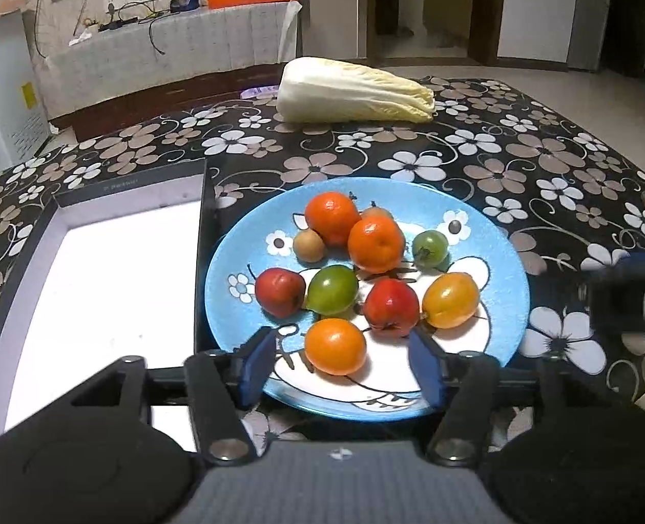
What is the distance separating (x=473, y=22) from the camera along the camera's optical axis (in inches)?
89.30

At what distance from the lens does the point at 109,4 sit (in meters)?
1.472

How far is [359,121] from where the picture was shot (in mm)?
477

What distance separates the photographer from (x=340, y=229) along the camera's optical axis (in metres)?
0.268

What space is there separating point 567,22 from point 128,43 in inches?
120.97

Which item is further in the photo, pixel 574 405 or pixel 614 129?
pixel 614 129

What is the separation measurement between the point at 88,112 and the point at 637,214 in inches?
80.33

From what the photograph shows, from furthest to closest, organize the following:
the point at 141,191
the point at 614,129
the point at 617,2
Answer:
the point at 617,2 > the point at 614,129 > the point at 141,191

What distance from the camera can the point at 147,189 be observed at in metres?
0.334

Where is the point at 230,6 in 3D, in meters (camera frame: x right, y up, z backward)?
(-0.427, 1.123, -1.390)

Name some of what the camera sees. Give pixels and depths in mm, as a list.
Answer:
- open white-lined box (102, 283): 278 mm
- cabbage (355, 90): 429 mm
- blue plate (506, 252): 240 mm
- single orange fruit (334, 346): 199 mm
- flowered table (522, 154): 409 mm

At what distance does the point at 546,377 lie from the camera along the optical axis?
0.081 meters

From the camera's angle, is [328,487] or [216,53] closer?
[328,487]

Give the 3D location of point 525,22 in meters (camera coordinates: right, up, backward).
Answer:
(1.464, 1.741, -2.090)

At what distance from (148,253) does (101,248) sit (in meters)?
0.056

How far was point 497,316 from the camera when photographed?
220 mm

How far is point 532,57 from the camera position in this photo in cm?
231.3

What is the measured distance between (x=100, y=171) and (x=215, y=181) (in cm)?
18.8
